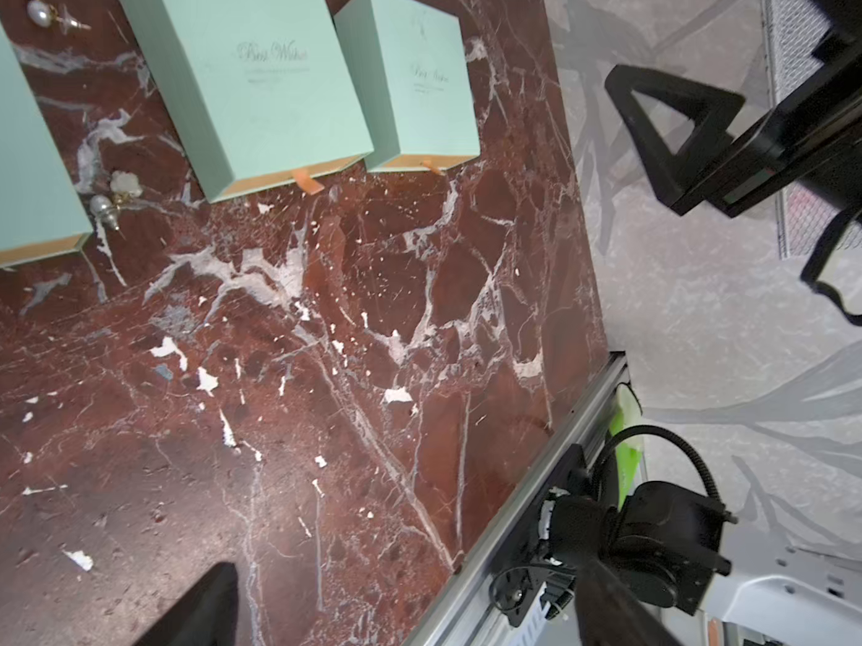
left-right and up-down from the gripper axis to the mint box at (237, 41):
left: 8 centimeters / up: 12 centimeters
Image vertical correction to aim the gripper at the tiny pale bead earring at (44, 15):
up
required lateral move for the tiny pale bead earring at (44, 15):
left
